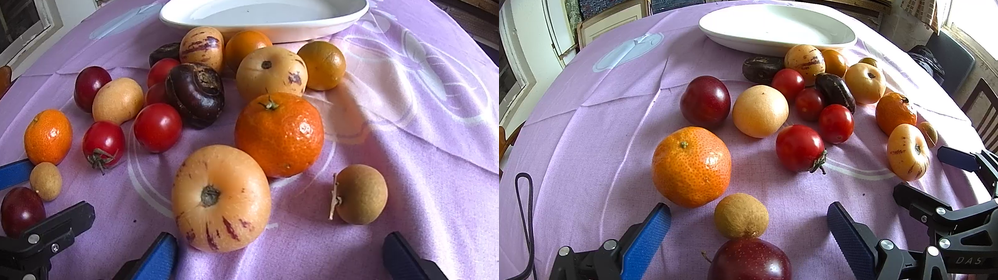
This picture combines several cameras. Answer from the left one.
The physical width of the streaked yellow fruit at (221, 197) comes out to 4 cm.
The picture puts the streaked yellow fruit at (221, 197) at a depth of 10 cm.
